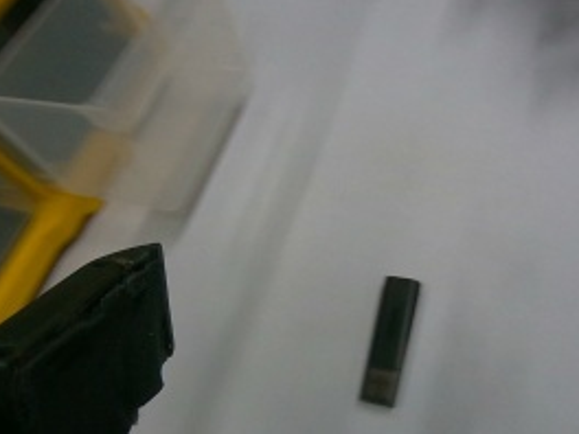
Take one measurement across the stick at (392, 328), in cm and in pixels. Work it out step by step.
Physical span ≈ 6.1 cm
Endpoints: (376, 404), (403, 278)
Span in pixels = √((403 − 376)² + (404 − 278)²) = 129 px
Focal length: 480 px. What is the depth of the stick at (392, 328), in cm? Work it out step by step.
Distance = focal length × physical span / span in pixels = 480 × 6.1 / 129 = 22.7 cm
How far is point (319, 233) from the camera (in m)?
0.27
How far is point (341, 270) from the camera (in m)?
0.25
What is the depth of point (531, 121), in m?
0.28
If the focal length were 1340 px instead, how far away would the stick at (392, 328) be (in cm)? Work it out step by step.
Distance = focal length × physical span / span in pixels = 1340 × 6.1 / 129 = 63.4 cm
